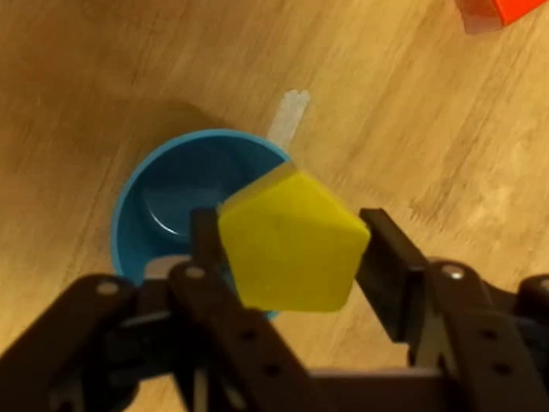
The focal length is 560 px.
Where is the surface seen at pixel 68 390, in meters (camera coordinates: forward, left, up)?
(0.088, 0.033, -0.030)

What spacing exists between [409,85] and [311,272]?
0.16 meters

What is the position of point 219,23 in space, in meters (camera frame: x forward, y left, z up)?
(0.260, 0.026, 0.085)

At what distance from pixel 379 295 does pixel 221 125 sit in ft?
0.47

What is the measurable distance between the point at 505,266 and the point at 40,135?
0.25 m

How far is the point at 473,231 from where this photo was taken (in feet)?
1.04

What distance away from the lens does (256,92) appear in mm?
271

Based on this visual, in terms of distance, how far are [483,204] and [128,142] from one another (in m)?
0.19

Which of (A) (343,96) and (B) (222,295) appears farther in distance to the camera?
(A) (343,96)

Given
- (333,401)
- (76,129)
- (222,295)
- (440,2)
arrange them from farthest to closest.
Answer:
(440,2)
(76,129)
(222,295)
(333,401)

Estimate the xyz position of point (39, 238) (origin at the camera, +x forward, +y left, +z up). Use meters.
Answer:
(0.260, 0.113, -0.016)

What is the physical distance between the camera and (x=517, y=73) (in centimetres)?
30.2

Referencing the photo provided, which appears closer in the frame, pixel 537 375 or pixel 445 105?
pixel 537 375

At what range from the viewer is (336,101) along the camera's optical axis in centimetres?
28.2

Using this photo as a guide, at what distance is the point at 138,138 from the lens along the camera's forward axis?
26.2cm

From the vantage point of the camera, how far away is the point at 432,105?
0.967 feet

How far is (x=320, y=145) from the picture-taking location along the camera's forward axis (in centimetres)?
28.5

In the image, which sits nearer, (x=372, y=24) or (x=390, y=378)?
(x=390, y=378)

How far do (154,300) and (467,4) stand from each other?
0.23 metres

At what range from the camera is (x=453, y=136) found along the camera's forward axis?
0.30m

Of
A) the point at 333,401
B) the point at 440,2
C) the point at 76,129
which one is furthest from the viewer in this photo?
the point at 440,2

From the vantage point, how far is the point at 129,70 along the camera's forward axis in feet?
0.83

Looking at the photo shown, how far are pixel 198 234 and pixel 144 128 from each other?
0.430 ft
